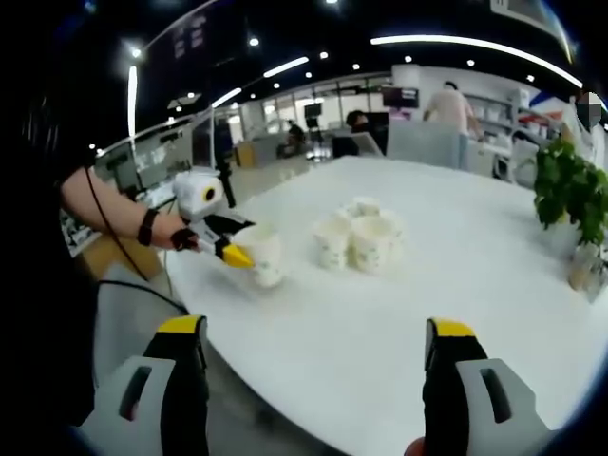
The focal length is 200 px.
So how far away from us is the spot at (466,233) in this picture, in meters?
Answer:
Depth: 0.405m.
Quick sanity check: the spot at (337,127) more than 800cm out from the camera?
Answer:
No
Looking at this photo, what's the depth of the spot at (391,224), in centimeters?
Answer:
I'd say 33.5cm.
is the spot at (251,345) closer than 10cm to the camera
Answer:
No
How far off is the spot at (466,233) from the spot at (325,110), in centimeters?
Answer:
Around 552.8cm.
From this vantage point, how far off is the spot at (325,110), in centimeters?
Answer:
It's roughly 482.9cm from the lens.
